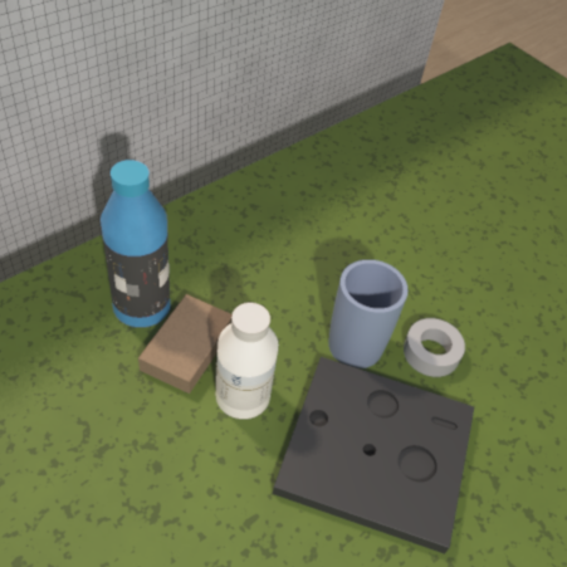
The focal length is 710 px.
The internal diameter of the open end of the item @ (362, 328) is 5.3 centimetres.
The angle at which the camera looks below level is 50 degrees.
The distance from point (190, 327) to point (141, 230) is 11.7 centimetres.
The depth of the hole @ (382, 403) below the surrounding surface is 0.6 centimetres.
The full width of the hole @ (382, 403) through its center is 3.0 centimetres.
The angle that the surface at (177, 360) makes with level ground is 0 degrees.
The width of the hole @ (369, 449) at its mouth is 1.2 centimetres.
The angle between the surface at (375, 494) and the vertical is 90 degrees.
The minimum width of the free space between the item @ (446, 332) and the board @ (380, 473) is 2.8 centimetres.
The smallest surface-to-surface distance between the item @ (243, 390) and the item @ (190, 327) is 1.8 centimetres.
